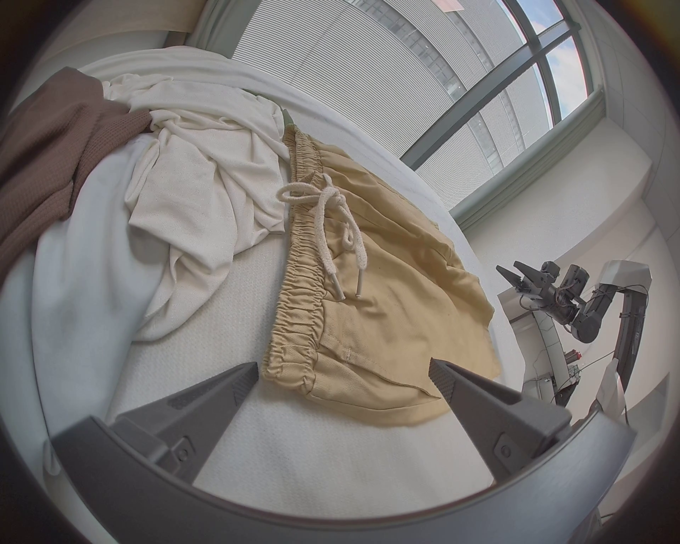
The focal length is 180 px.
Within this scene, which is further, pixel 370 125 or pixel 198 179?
pixel 370 125

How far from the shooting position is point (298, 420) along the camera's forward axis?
0.082 meters

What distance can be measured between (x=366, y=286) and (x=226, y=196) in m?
0.134

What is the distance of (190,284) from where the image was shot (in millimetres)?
78

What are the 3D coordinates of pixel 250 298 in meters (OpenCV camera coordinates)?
(-0.055, 0.016, 0.105)

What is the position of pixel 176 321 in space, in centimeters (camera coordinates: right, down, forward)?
(-8.1, 2.4, 7.1)

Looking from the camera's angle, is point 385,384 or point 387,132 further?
point 387,132

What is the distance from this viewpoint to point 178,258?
73 mm

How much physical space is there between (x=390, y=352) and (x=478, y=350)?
0.850 ft

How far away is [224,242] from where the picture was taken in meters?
0.094

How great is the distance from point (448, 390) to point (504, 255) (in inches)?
81.44

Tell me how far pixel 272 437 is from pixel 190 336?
6.6cm

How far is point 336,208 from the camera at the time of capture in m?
0.157

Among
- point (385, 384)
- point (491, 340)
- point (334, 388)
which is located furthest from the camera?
point (491, 340)

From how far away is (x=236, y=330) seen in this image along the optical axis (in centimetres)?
9.1

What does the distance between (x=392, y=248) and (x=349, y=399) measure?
18.5cm

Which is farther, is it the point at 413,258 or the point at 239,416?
the point at 413,258

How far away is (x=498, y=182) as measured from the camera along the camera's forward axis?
3.971ft

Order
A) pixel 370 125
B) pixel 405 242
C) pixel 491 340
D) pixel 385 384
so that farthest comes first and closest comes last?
pixel 370 125
pixel 491 340
pixel 405 242
pixel 385 384

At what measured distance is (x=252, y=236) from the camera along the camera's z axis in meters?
0.119

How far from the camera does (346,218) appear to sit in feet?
0.516

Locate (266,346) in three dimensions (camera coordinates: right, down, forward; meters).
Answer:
(-0.042, 0.042, 0.097)

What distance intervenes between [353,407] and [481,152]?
1856 mm
